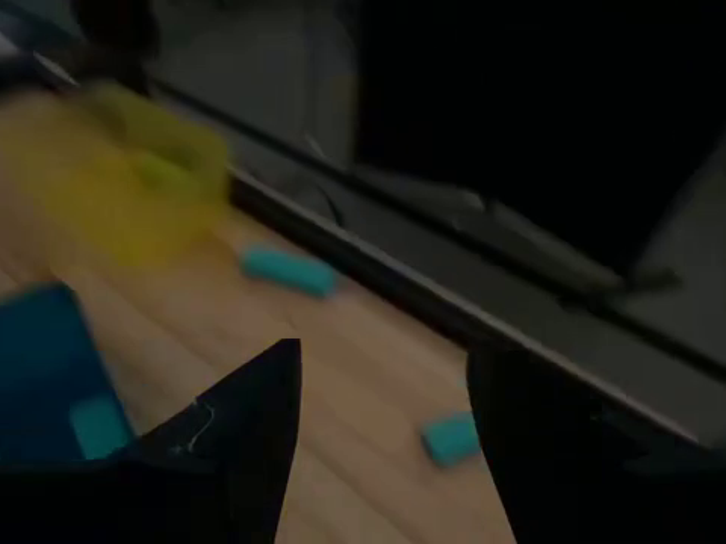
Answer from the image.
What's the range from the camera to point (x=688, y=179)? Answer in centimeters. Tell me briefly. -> Point (x=688, y=179) is at a depth of 129.0 cm.
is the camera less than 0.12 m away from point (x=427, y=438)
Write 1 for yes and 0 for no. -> 0
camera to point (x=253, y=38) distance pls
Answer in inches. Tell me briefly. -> In camera coordinates, point (x=253, y=38) has a depth of 109.6 in.
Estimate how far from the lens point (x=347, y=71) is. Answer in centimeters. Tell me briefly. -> The depth of point (x=347, y=71) is 256.9 cm.
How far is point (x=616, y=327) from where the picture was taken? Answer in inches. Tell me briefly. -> From the lens, point (x=616, y=327) is about 59.4 in away.
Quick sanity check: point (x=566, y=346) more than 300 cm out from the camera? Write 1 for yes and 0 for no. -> 0
